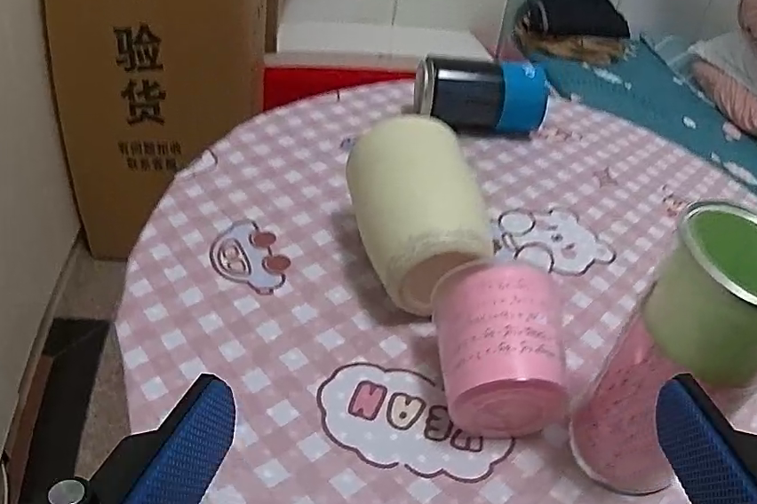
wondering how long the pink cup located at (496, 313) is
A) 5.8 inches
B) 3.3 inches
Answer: B
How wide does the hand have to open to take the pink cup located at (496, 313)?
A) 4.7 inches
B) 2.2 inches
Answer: B
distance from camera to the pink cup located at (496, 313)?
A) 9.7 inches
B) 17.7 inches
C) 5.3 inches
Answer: A
